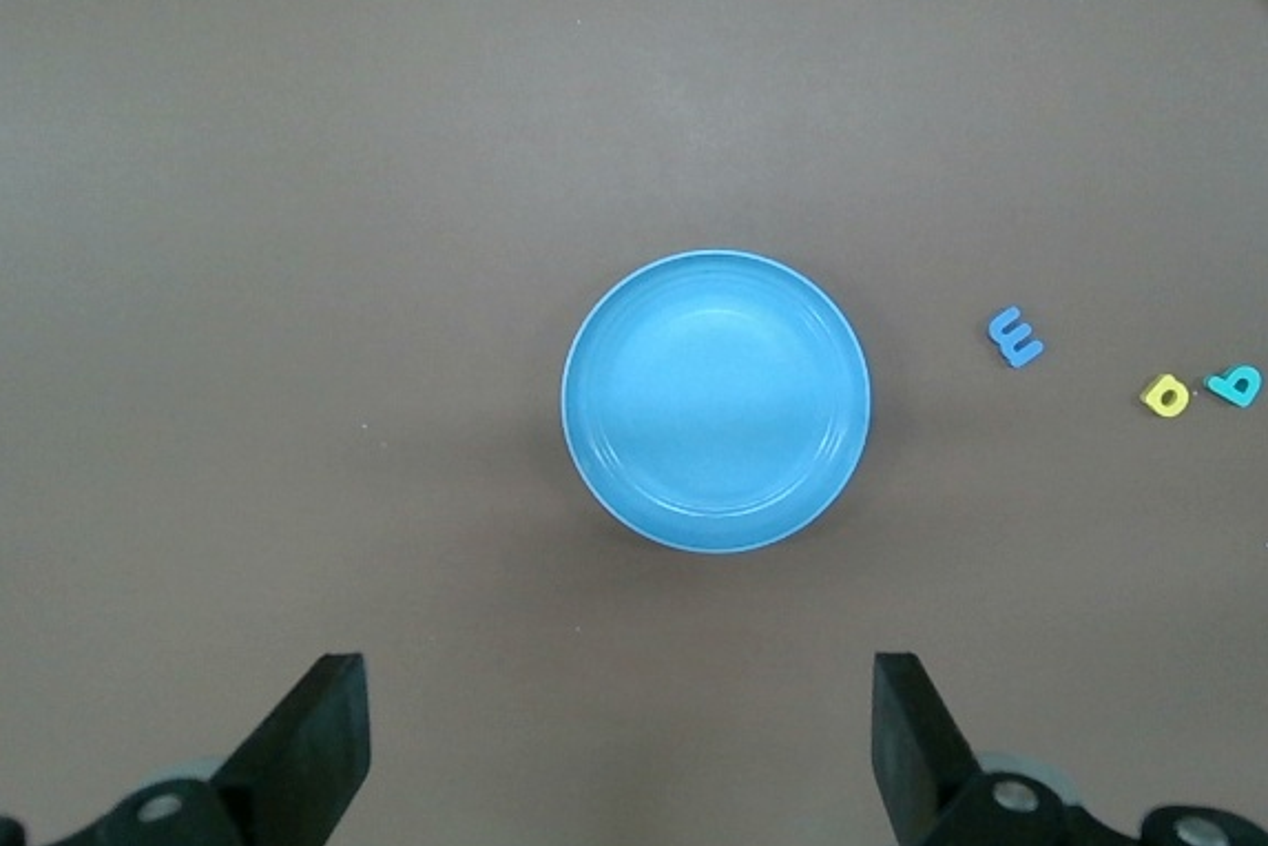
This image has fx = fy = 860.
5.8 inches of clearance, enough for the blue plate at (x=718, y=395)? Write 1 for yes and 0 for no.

0

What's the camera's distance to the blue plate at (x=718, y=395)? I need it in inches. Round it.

22

